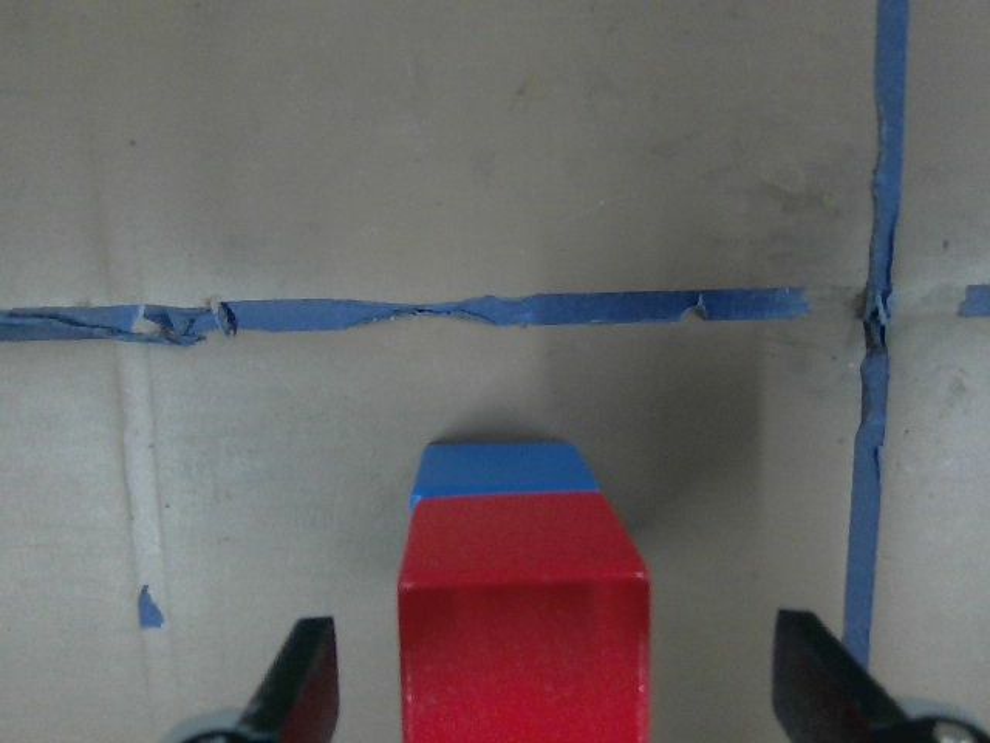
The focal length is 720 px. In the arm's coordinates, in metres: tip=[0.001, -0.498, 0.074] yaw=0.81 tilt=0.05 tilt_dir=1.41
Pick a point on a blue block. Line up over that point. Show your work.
Blue block: at (452, 468)
Where the gripper would land: (551, 630)
Gap right in the picture ≈ -0.023 m
Gap up in the picture ≈ 0.027 m
Picture right, in the arm's axes = (cos(yaw), sin(yaw)) = (cos(0.81), sin(0.81)) = (0.689, 0.724)
Picture up, in the arm's axes = (-sin(yaw), cos(yaw)) = (-0.724, 0.689)
Move = gap right × picture right + gap up × picture up = -0.023 × (0.689, 0.724) + 0.027 × (-0.724, 0.689) = (-0.035, 0.002) m
Goal = tip + move = (0.001, -0.498) + (-0.035, 0.002) = (-0.034, -0.496) m
Length of the move = √((-0.035)² + 0.002²) = 0.035 m
Lined up already (within 0.02 m)? 0.035 ≥ 0.02, so no
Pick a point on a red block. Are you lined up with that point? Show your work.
Red block: at (523, 588)
Where the gripper would land: (551, 630)
Gap right in the picture ≈ -0.007 m
Gap up in the picture ≈ 0.018 m
Picture right, in the arm's axes = (cos(yaw), sin(yaw)) = (cos(0.81), sin(0.81)) = (0.689, 0.724)
Picture up, in the arm's axes = (-sin(yaw), cos(yaw)) = (-0.724, 0.689)
Move = gap right × picture right + gap up × picture up = -0.007 × (0.689, 0.724) + 0.018 × (-0.724, 0.689) = (-0.018, 0.007) m
Goal = tip + move = (0.001, -0.498) + (-0.018, 0.007) = (-0.017, -0.491) m
Length of the move = √((-0.018)² + 0.007²) = 0.019 m
Lined up (within 0.02 m)? 0.019 < 0.02, so yes
